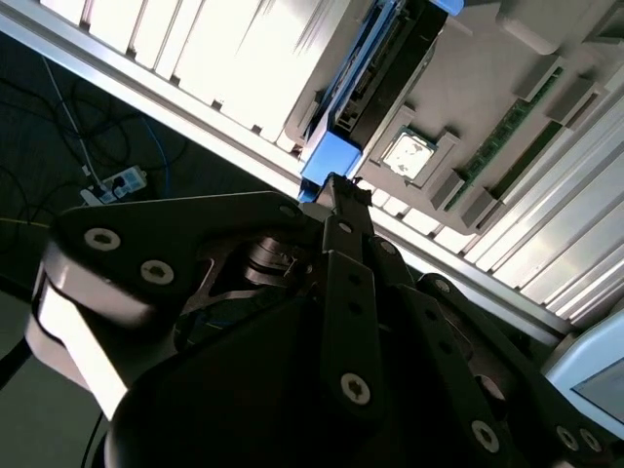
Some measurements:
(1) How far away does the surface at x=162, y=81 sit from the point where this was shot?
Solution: Roughly 32.6 cm.
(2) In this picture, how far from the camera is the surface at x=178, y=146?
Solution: I'd say 121.2 cm.
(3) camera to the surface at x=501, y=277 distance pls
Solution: Approximately 40.6 cm.
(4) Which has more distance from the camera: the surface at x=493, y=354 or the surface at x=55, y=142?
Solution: The surface at x=55, y=142 is farther.
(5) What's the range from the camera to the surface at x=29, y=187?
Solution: It's 130.0 cm away.
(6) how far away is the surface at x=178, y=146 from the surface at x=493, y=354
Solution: roughly 124.0 cm
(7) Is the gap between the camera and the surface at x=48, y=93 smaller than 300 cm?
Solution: yes
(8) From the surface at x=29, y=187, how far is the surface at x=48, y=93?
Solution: About 34.8 cm.
